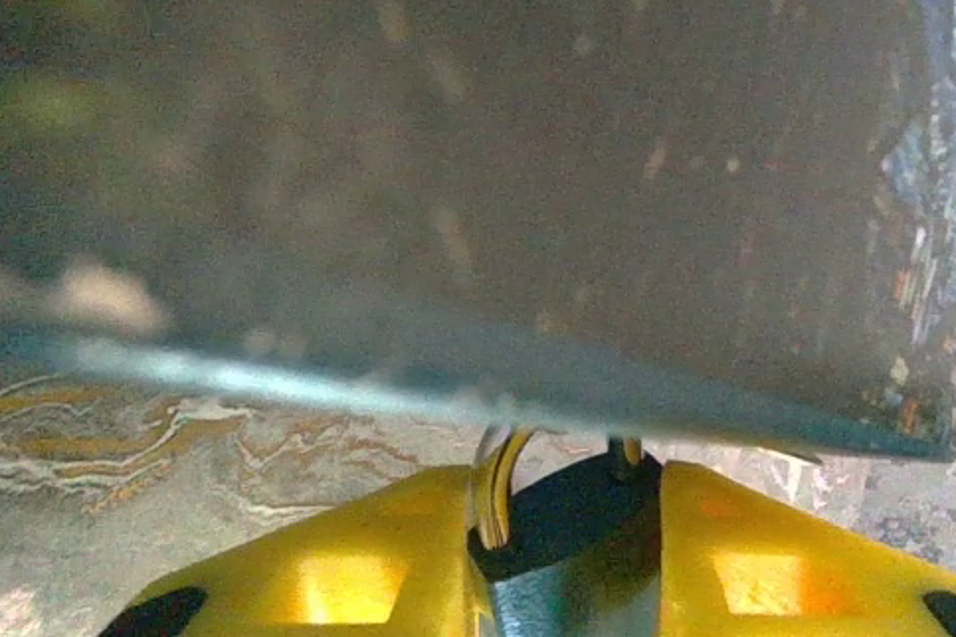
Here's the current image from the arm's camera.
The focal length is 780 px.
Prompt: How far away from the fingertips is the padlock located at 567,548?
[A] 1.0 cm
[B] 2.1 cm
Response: A

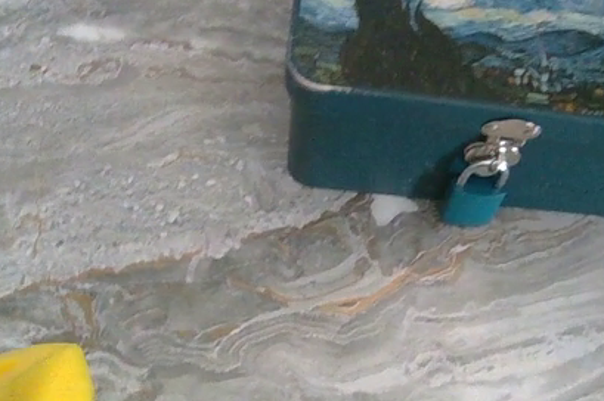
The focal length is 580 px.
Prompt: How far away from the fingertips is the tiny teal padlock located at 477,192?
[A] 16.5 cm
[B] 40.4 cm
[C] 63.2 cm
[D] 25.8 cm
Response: A

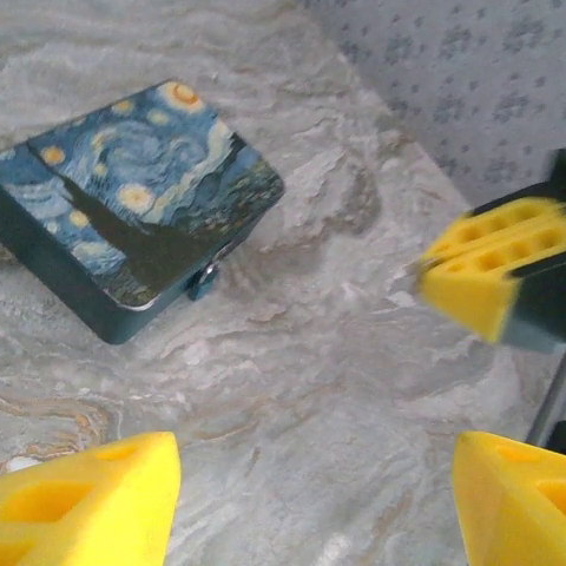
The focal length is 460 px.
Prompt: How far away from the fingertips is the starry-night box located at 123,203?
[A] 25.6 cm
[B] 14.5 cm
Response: A

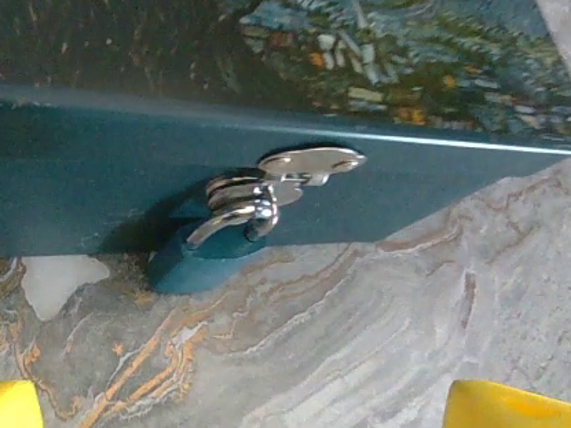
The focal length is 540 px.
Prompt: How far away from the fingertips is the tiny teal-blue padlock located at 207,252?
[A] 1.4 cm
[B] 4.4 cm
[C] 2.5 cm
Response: B

